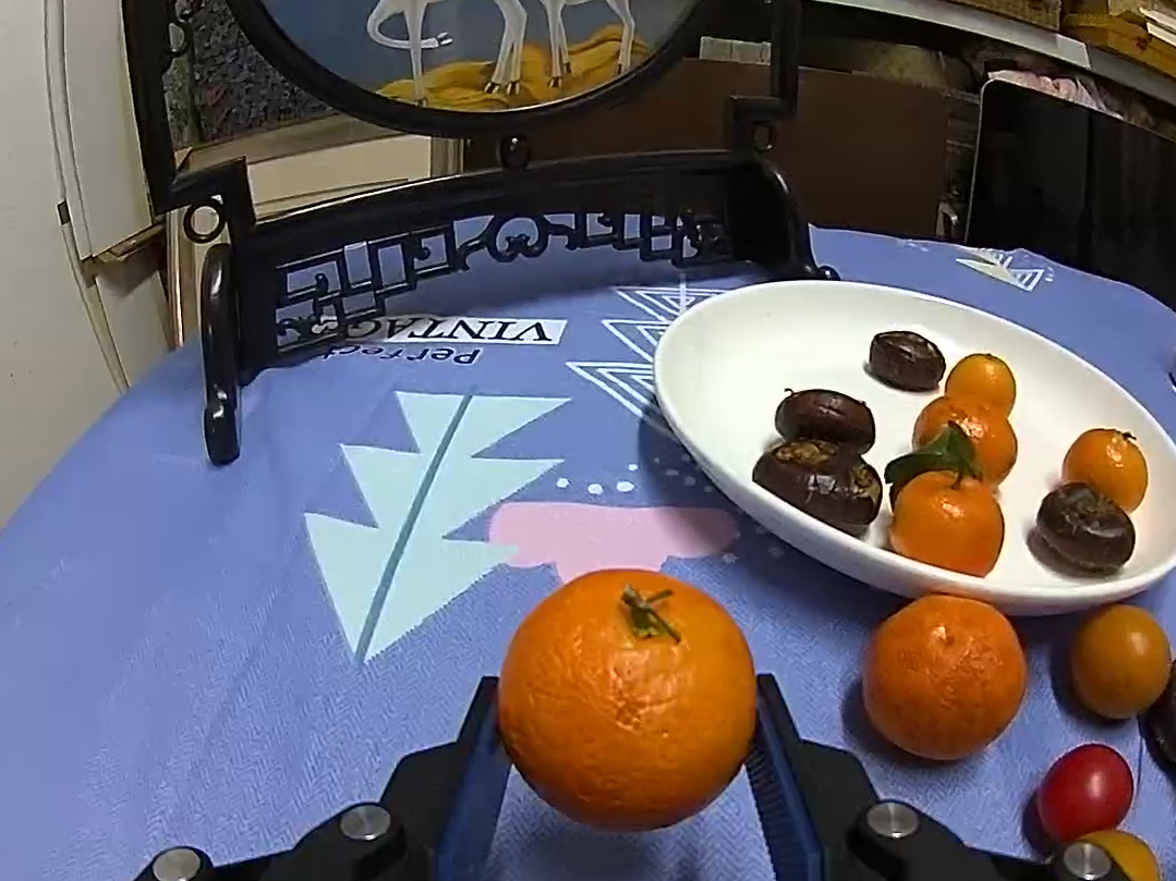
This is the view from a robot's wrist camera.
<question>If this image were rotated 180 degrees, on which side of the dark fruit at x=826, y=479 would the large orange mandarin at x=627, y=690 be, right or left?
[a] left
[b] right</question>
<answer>b</answer>
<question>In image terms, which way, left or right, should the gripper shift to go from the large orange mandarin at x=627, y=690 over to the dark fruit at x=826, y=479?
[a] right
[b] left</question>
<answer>a</answer>
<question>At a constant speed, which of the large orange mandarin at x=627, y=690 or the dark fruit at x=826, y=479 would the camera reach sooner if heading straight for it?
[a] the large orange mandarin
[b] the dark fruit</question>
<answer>a</answer>
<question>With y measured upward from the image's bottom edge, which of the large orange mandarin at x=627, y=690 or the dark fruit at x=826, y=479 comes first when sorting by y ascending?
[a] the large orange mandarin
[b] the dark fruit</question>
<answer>a</answer>
